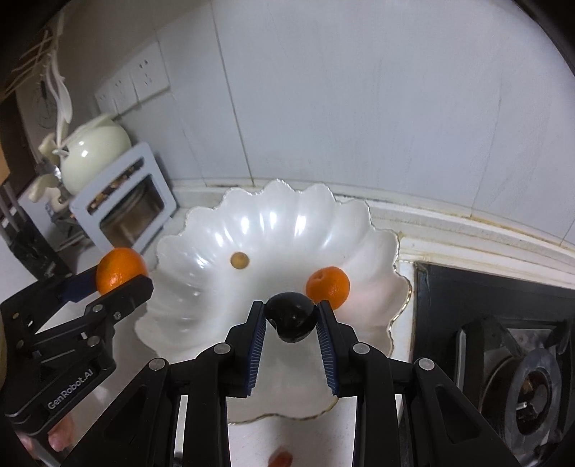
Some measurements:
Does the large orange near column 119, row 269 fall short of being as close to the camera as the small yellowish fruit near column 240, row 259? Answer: no
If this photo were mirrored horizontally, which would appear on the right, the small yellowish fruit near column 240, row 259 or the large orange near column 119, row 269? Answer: the large orange
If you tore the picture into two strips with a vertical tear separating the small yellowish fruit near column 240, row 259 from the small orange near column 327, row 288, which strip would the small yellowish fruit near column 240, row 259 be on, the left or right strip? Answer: left
